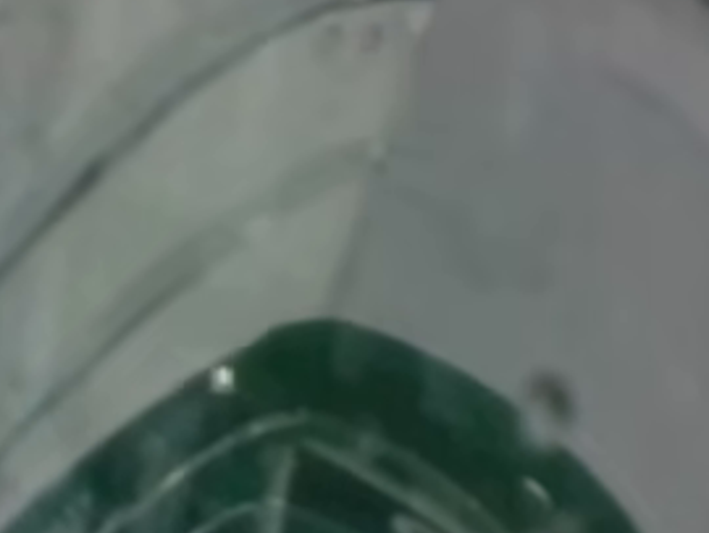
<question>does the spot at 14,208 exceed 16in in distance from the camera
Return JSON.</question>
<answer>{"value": false}</answer>
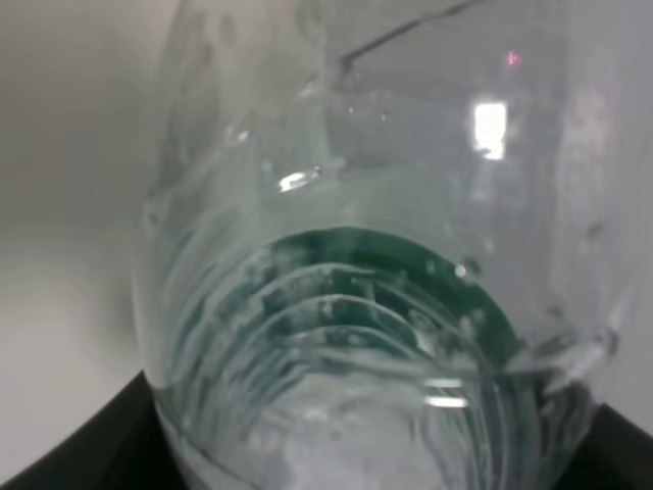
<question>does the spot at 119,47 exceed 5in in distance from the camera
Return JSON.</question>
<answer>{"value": true}</answer>
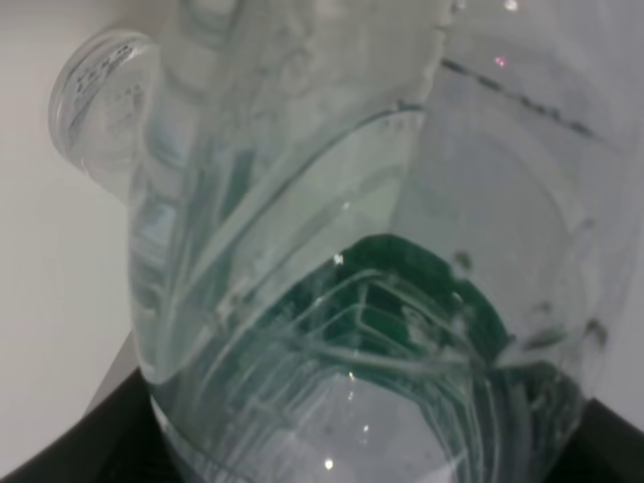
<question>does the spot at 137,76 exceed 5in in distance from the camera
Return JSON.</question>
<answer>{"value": true}</answer>
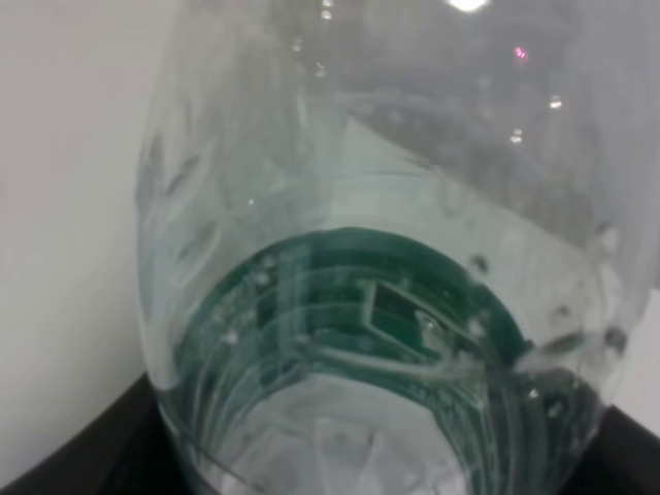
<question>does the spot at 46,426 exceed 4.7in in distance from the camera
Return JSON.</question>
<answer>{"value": true}</answer>
